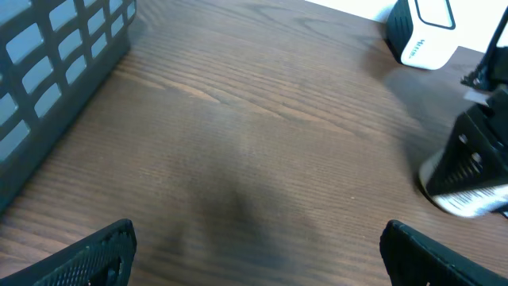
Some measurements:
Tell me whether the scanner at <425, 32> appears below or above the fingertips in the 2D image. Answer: above
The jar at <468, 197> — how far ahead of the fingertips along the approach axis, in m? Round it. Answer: 0.11 m
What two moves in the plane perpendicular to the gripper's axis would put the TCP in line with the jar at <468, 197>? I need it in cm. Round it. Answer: 19 cm right, 7 cm down
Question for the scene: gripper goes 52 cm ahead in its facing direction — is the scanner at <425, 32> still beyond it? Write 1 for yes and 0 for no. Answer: 0
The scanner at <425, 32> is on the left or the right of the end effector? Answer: right
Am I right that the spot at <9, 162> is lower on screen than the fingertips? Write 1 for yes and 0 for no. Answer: 0
